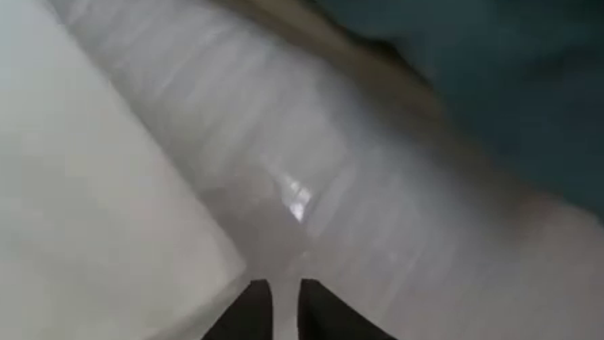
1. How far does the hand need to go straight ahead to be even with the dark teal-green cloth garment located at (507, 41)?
37 mm
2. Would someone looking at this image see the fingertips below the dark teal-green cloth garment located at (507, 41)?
Yes
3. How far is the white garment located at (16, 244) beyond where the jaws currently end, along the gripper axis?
43 mm
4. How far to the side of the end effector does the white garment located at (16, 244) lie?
87 mm to the left
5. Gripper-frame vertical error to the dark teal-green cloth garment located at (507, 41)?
62 mm up
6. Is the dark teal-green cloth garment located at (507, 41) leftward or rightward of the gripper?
Right
